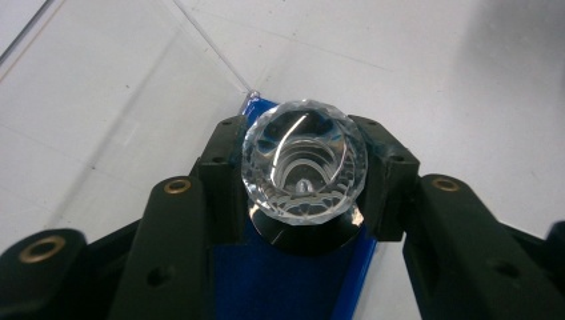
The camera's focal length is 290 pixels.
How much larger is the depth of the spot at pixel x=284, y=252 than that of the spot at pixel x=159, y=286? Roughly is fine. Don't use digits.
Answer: three inches
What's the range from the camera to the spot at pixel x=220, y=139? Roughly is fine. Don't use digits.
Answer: four inches
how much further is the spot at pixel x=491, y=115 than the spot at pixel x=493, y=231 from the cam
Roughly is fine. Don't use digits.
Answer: four inches
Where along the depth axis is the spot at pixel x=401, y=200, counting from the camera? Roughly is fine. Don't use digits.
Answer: three inches
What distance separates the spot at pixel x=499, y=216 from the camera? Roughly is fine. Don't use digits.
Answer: six inches
